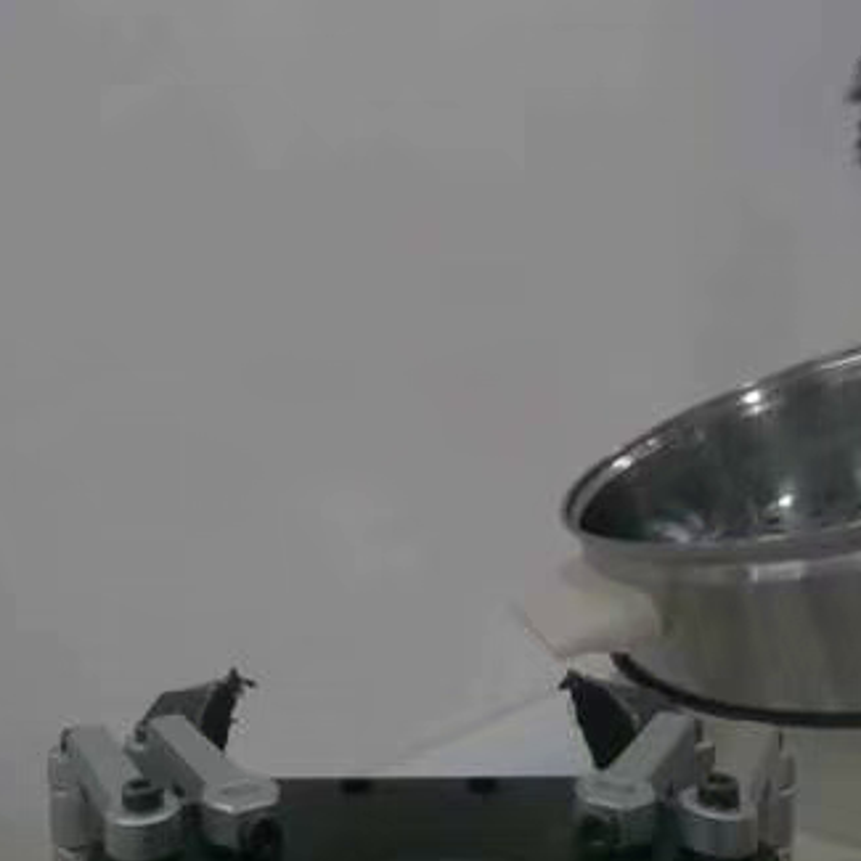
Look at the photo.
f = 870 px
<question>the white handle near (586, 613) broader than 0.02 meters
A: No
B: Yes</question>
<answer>B</answer>
